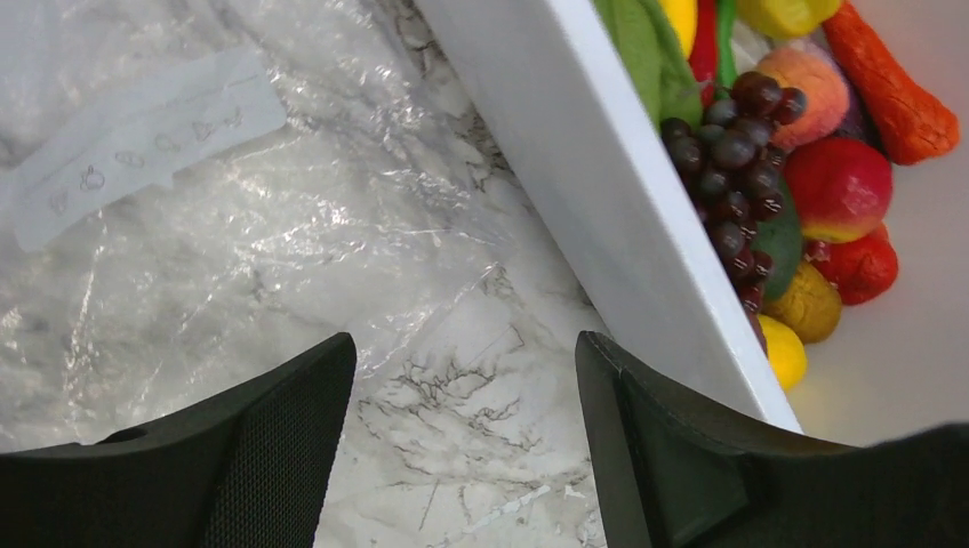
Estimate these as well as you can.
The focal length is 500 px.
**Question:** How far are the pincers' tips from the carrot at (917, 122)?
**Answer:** 363 mm.

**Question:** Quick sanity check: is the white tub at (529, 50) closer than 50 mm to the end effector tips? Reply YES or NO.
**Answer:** NO.

